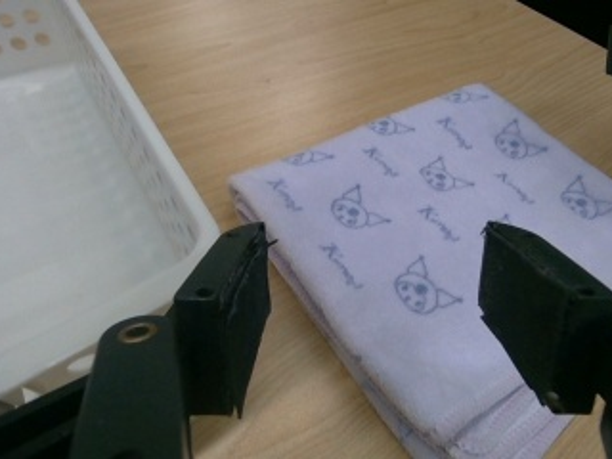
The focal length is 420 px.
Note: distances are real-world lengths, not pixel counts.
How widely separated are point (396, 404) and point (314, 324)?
5.6cm

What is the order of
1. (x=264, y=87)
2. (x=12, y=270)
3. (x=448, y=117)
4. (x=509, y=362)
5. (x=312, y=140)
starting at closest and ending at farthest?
(x=509, y=362)
(x=12, y=270)
(x=448, y=117)
(x=312, y=140)
(x=264, y=87)

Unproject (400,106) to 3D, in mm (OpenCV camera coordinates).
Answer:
(72, -93, 308)

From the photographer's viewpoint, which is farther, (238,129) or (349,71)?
(349,71)

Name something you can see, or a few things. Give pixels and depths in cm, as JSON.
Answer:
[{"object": "basket", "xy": [44, 192], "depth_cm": 24.6}]

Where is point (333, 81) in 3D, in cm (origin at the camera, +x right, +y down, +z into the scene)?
(2.2, -11.6, 32.5)

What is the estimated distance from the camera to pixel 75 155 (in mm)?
265

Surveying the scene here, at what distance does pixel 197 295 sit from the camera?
0.072 m

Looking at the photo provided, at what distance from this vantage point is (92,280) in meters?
0.212

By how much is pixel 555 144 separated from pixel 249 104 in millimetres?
205

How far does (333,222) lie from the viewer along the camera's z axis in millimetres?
204

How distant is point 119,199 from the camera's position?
24.3 centimetres

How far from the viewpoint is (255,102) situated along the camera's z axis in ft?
1.000

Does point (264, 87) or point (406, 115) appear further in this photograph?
point (264, 87)

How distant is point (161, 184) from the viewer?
0.551 feet

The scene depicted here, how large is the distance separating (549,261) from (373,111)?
24.5 centimetres

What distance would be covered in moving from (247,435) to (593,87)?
37.5 centimetres

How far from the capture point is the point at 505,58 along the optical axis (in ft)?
1.169
